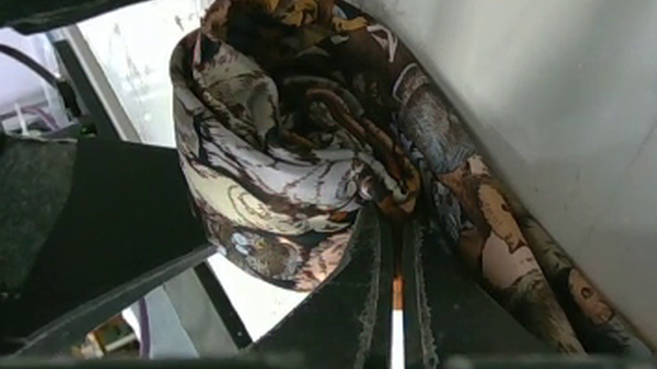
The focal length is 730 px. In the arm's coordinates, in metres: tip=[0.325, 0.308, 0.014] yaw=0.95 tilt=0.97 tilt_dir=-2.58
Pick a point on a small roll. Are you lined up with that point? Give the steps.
Small roll: pixel (283, 141)
Spot straight below the gripper: (432, 211)
Error right in the image ≈ -0.014 m
Error up in the image ≈ 0.021 m
Image right, in the arm's axes = (cos(yaw), sin(yaw)) = (cos(0.95), sin(0.95)) = (0.582, 0.813)
Image up, in the arm's axes = (-sin(yaw), cos(yaw)) = (-0.813, 0.582)
Move = error right * image right + error up * image up = -0.014 * (0.582, 0.813) + 0.021 * (-0.813, 0.582) = (-0.025, 0.001) m
New position = tip + move = (0.325, 0.308) + (-0.025, 0.001) = (0.300, 0.309) m
Distance to move = sqrt((-0.025)^2 + 0.001^2) = 0.025 m
Lined up (within 0.02 m)? 0.025 >= 0.02, so no
